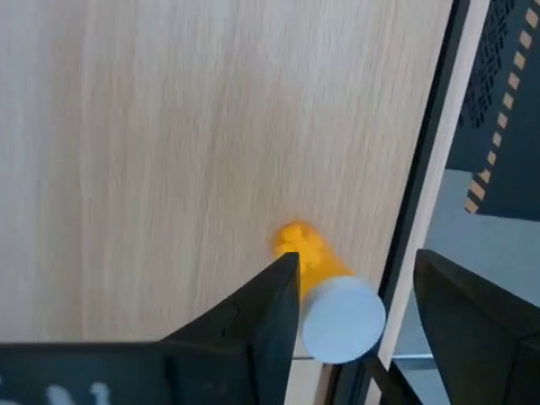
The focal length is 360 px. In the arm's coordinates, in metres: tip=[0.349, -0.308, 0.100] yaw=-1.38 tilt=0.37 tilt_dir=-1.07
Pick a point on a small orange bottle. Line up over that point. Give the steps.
Small orange bottle: at (324, 295)
Going straight down, the gripper lands at: (308, 222)
Error right in the picture: about -0.012 m, after correcting for the viewing angle (in raw pixels, the point is right of the landing spot)
Error up in the picture: about -0.006 m
Picture right, in the arm's axes = (cos(yaw), sin(yaw)) = (cos(-1.38), sin(-1.38)) = (0.190, -0.982)
Picture up, in the arm's axes = (-sin(yaw), cos(yaw)) = (0.982, 0.190)
Move = error right * picture right + error up * picture up = -0.012 * (0.190, -0.982) + (-0.006) * (0.982, 0.190) = (-0.008, 0.011) m
New position = tip + move = (0.349, -0.308) + (-0.008, 0.011) = (0.341, -0.297) m
Distance to move = sqrt((-0.008)^2 + 0.011^2) = 0.014 m
Lined up to begin with (within 0.02 m)? 0.014 < 0.02, so yes
